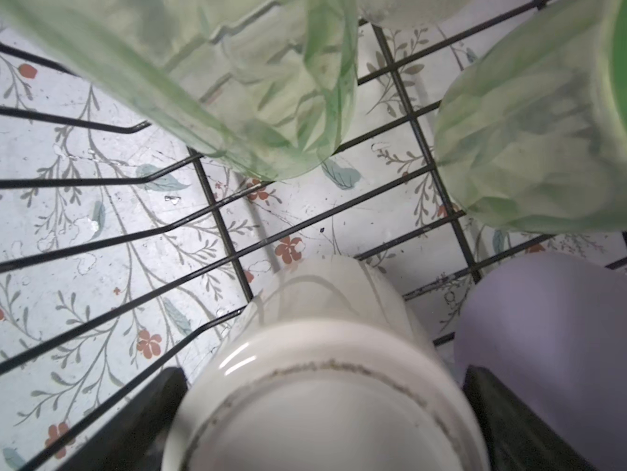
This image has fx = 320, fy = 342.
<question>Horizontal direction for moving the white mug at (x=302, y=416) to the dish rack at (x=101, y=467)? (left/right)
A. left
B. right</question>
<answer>A</answer>
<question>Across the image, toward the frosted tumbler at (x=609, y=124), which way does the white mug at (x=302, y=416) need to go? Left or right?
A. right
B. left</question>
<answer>A</answer>
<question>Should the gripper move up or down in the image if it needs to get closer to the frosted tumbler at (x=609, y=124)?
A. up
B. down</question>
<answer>A</answer>
